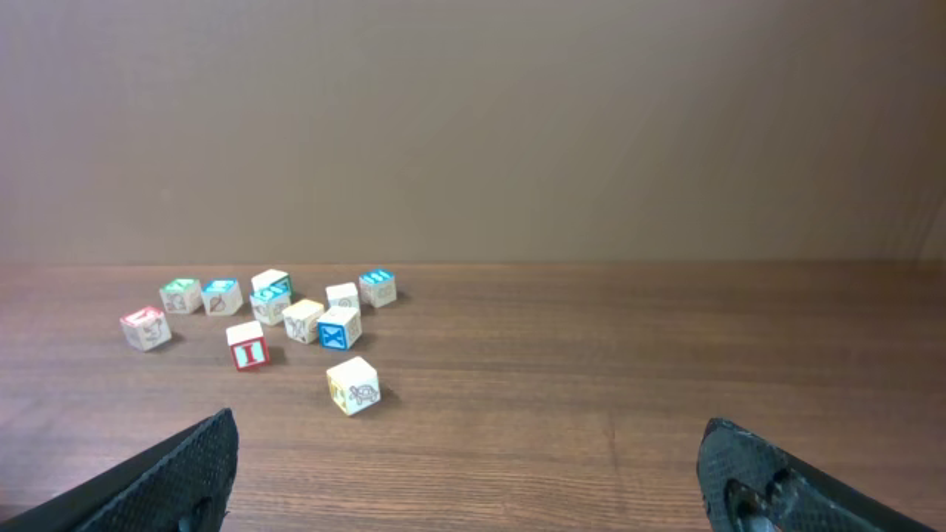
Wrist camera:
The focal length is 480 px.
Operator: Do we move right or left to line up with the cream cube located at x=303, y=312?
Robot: Left
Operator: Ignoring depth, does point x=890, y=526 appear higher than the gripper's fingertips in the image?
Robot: No
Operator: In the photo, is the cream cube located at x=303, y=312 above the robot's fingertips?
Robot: Yes
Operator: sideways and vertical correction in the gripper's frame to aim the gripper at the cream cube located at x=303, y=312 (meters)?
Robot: Left by 0.165 m; down by 0.168 m
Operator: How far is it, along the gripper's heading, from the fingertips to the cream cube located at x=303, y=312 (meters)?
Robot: 0.337 m
